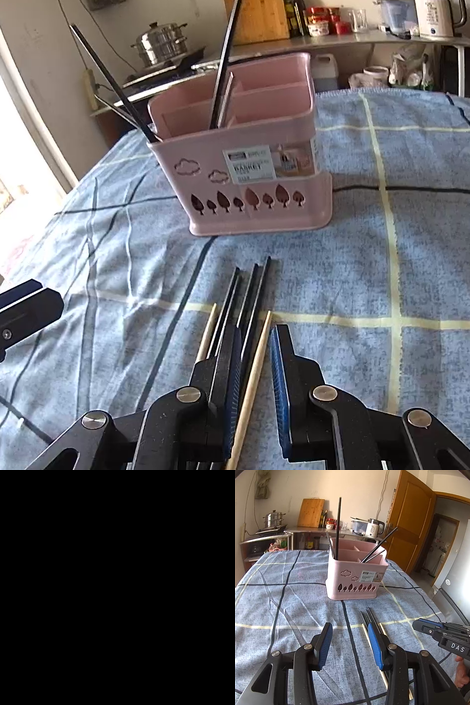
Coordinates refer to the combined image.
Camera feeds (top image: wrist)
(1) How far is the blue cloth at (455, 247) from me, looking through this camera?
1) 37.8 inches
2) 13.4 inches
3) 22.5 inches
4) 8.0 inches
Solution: 4
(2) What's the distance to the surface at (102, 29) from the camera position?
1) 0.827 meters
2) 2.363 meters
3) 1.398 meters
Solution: 3
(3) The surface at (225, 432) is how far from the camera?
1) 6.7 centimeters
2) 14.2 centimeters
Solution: 1
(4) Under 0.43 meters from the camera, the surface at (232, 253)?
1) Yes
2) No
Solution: 1
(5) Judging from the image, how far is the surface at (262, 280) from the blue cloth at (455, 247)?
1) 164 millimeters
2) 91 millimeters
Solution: 1
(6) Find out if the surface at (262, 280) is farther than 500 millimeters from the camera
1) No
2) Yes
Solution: 1
